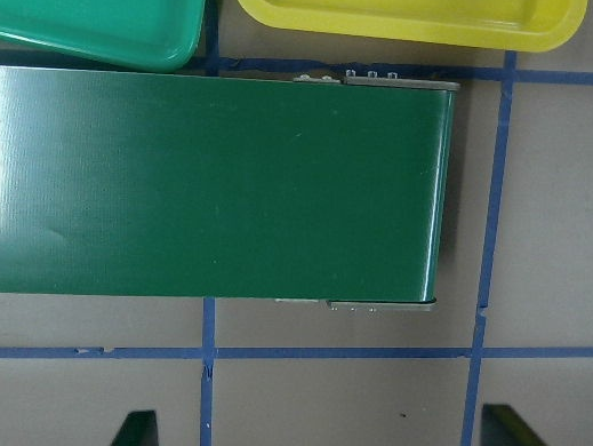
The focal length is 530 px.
In this photo, of the point at (203, 1) and the point at (299, 391), the one closer to the camera is the point at (203, 1).
The point at (570, 15) sits 16 inches from the camera.
The point at (543, 431) is at a depth of 20 inches.
Seen from the camera, the point at (112, 269) lies at a depth of 14 inches.
